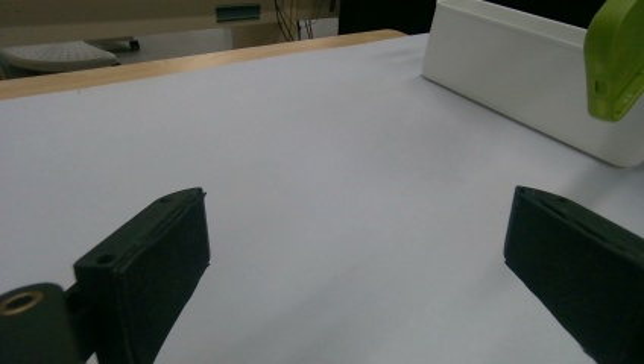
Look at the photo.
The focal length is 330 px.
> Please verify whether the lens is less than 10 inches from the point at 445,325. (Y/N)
Y
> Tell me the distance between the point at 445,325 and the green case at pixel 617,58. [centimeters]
Just about 17.0 centimeters.
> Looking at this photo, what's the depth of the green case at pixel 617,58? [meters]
Close to 0.174 meters.
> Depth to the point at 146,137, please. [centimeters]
Close to 27.7 centimeters.
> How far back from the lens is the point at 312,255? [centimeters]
The point at 312,255 sits about 20.4 centimeters away.
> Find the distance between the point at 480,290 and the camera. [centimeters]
Its depth is about 19.9 centimeters.
